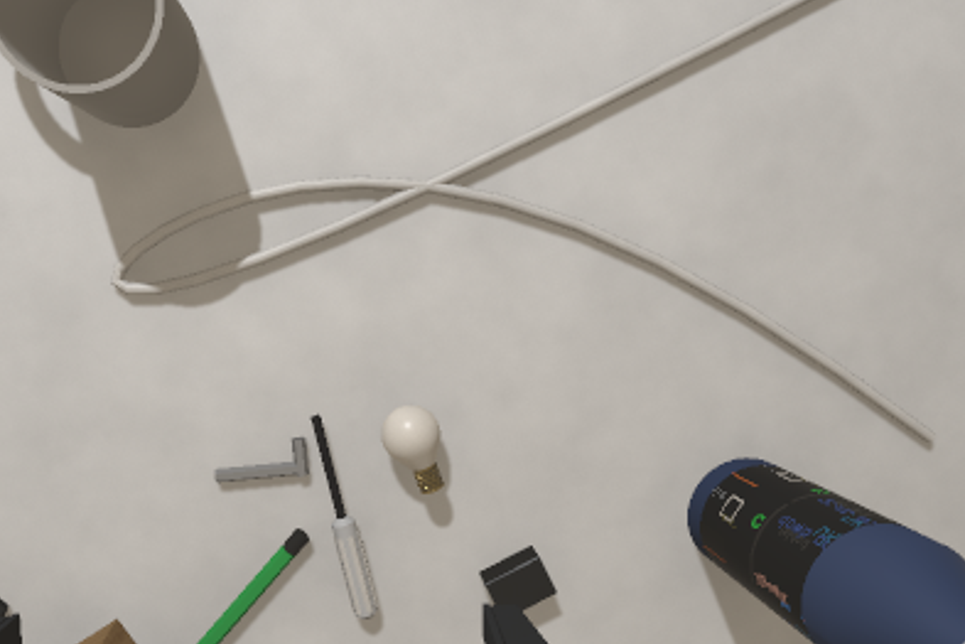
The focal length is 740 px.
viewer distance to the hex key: 15.6 inches.
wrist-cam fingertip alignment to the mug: Left by 4.7 inches / up by 8.0 inches.
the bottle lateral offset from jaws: Right by 8.6 inches.
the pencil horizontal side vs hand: Left.
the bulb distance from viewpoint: 14.7 inches.
